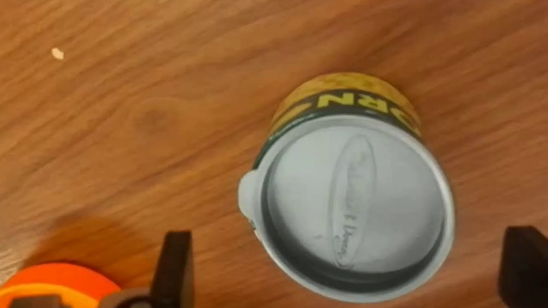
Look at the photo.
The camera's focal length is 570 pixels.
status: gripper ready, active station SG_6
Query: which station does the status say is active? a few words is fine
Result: station SG_6
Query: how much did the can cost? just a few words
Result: can't tell from the photo
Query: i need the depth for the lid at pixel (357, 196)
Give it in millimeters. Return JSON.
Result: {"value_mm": 181}
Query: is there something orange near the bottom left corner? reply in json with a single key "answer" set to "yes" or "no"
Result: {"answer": "yes"}
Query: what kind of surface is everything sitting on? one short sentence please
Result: it's all on a brown surface with a wood grain look.
